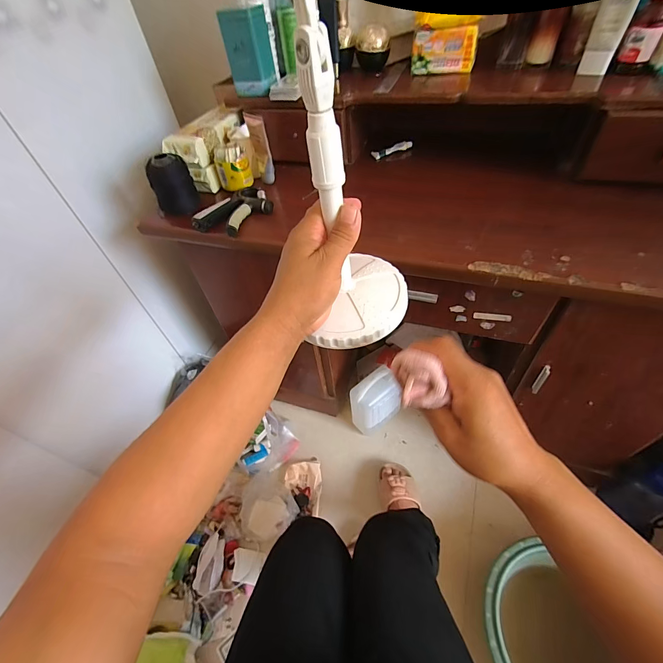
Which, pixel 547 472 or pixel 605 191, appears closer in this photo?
pixel 547 472

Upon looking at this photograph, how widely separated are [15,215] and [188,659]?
3.102ft

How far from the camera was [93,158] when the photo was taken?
2.280 feet

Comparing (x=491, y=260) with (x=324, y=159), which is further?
(x=491, y=260)

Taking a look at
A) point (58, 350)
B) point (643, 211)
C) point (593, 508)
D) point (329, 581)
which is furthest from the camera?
point (58, 350)

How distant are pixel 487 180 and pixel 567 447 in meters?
0.614

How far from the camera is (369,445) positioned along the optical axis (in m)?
1.038

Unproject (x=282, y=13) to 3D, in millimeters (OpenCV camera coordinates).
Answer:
(-89, -584, 612)

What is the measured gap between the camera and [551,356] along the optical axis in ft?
1.911

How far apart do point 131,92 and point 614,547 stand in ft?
3.388

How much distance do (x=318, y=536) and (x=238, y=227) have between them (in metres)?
0.515

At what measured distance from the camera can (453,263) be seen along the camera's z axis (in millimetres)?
477

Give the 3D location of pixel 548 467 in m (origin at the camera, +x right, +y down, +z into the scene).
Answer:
(0.155, 0.098, 0.238)

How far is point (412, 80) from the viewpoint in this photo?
636 mm

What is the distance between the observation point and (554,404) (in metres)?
0.676

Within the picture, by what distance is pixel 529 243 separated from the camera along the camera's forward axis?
48.6cm

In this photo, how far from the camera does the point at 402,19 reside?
63.5cm

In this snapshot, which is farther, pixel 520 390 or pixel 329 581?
pixel 520 390

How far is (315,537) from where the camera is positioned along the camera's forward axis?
0.496 metres

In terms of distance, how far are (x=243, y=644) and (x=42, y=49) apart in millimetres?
977

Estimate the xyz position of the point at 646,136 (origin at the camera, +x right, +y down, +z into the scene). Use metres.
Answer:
(0.469, -0.291, 0.496)

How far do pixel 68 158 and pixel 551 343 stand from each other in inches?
37.85

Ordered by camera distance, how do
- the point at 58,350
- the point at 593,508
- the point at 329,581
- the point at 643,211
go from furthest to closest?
the point at 58,350 > the point at 643,211 > the point at 329,581 > the point at 593,508
